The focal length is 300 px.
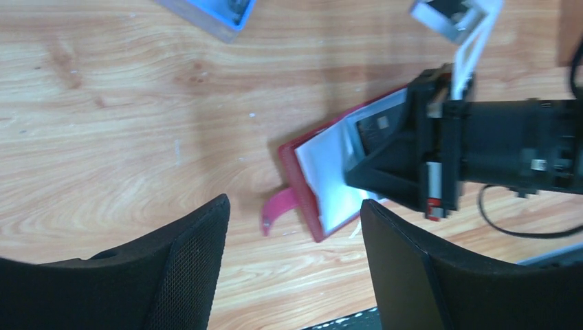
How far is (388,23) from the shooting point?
11.03 inches

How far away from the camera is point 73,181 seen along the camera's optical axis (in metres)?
0.229

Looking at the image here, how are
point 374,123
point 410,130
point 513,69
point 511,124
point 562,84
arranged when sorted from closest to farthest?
point 511,124
point 410,130
point 374,123
point 513,69
point 562,84

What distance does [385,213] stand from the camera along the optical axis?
0.390 ft

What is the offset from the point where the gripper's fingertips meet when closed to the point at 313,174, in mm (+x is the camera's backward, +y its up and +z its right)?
(-116, 13, 15)

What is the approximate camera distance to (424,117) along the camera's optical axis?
19.5 cm

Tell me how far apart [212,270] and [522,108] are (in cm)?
19.5

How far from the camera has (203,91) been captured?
0.244 meters

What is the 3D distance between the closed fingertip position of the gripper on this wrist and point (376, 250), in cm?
4.7

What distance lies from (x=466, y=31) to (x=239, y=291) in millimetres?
282

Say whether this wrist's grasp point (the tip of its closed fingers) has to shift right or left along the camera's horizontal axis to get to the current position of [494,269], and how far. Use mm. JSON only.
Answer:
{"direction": "right", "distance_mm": 43}

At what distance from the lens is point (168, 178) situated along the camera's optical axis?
25.0 cm

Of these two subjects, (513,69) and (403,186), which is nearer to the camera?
(403,186)

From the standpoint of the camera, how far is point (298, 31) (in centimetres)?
25.7

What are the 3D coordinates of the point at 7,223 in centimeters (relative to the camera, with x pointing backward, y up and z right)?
(-22.2, -4.2, -21.9)

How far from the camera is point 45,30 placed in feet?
0.673

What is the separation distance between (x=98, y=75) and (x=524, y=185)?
303 mm

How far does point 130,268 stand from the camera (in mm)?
62

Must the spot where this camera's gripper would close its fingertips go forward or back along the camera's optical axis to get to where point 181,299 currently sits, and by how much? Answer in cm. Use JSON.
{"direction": "back", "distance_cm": 6.2}

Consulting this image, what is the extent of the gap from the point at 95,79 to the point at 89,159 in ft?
0.201

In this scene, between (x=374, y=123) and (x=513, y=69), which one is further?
(x=513, y=69)

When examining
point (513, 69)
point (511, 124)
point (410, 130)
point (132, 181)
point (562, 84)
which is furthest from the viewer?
point (562, 84)

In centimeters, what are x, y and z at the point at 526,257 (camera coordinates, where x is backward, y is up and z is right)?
(-41.6, -12.7, 32.6)

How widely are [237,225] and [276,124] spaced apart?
101 mm

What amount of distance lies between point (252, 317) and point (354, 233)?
0.447 feet

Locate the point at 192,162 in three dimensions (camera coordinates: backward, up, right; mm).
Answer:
(-254, 5, -90)

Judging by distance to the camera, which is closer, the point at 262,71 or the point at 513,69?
the point at 262,71
